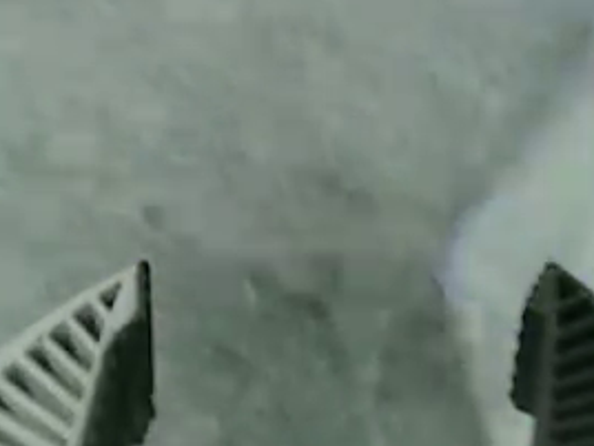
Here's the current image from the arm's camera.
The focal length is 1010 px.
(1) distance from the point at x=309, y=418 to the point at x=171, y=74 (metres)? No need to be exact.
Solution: about 0.09 m
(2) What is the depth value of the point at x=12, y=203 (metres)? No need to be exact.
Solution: about 0.24 m
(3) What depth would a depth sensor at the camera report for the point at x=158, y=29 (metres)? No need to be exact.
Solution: about 0.26 m
